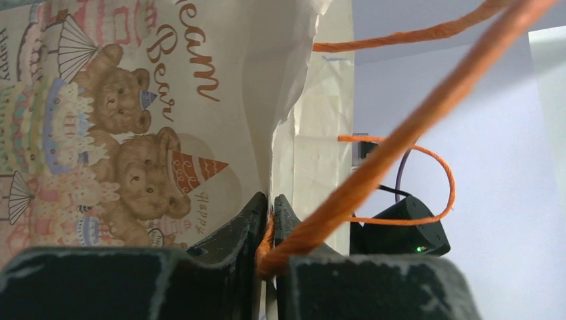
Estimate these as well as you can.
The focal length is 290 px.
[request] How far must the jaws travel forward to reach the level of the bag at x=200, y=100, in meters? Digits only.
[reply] 0.071
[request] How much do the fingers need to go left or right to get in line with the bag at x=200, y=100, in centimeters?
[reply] 4.9 left
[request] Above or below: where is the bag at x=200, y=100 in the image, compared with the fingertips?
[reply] above
